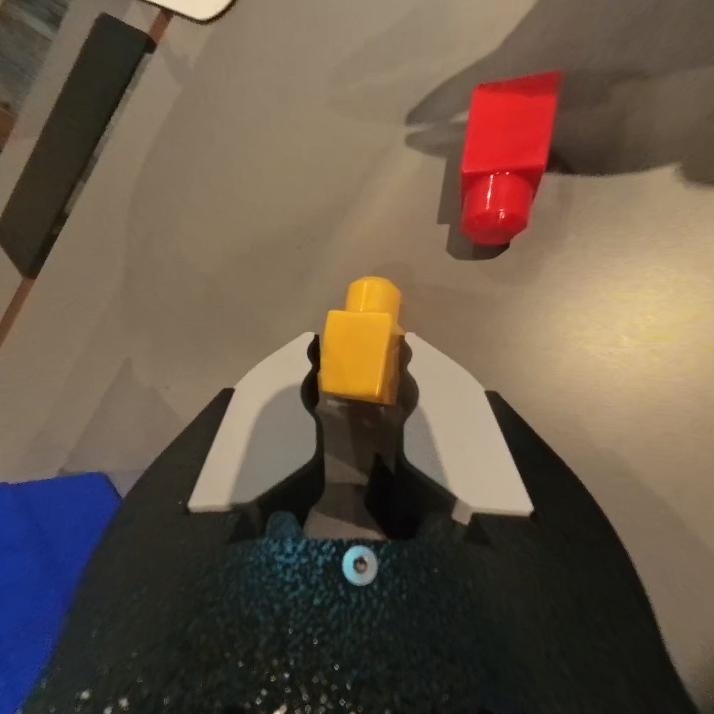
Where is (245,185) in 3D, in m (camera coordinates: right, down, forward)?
(-0.078, -0.119, 0.208)

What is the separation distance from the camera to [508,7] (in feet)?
0.508

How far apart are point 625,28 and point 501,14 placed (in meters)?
0.059

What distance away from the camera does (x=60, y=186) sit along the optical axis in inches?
11.43

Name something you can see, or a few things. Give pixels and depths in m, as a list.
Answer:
- yellow block [357,357]: 0.130 m

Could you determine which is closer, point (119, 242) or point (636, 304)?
point (636, 304)

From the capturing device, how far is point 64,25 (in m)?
0.317

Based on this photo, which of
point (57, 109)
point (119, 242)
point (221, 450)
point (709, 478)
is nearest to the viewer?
point (221, 450)

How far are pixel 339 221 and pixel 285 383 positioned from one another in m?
0.123

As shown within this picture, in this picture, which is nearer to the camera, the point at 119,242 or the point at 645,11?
the point at 645,11

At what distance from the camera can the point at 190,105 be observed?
0.772 feet

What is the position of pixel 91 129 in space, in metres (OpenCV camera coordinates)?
(-0.249, -0.213, 0.280)

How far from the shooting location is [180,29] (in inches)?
9.75

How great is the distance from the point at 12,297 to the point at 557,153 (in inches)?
18.59

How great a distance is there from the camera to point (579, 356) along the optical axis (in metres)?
0.131

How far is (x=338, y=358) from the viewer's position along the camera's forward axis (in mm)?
133

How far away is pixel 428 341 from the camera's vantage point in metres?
0.154

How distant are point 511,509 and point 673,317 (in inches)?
4.79
